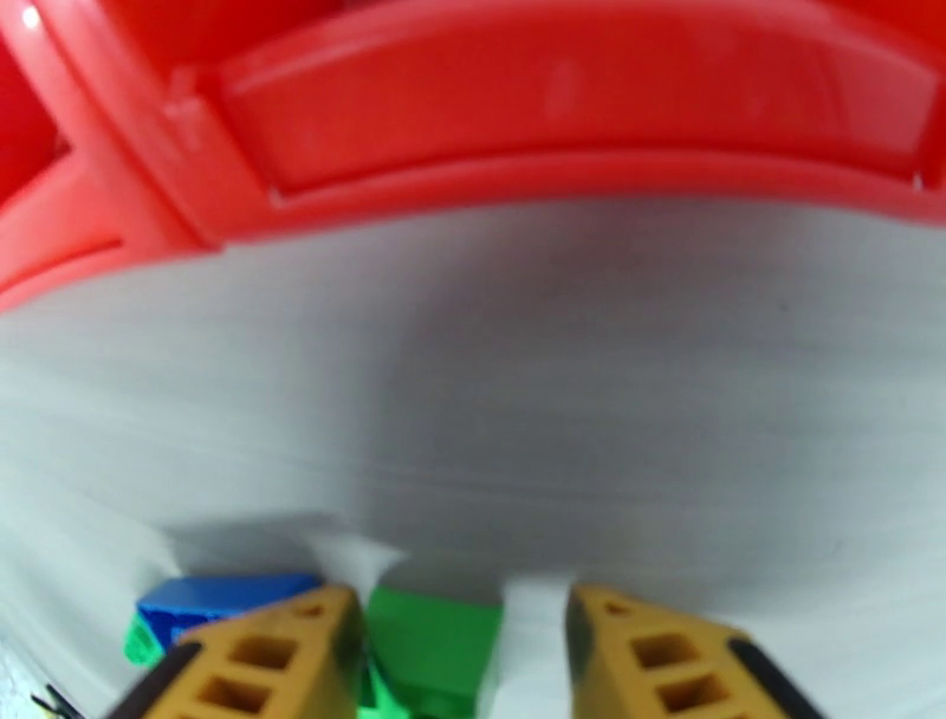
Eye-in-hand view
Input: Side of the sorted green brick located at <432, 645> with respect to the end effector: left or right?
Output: Pretty sure it's left.
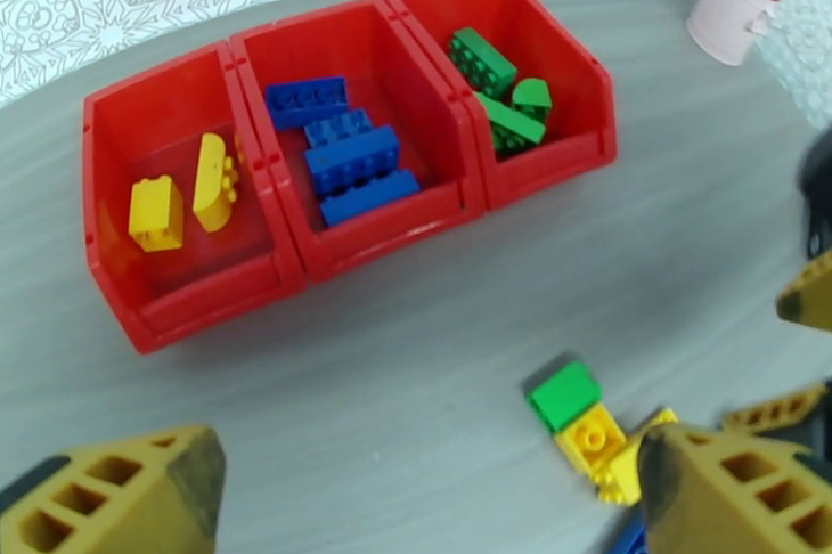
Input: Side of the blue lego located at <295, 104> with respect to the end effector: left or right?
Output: Pretty sure it's left.
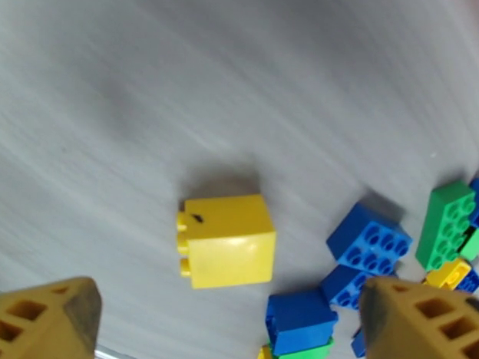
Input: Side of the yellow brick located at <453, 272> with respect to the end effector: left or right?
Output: Pretty sure it's right.
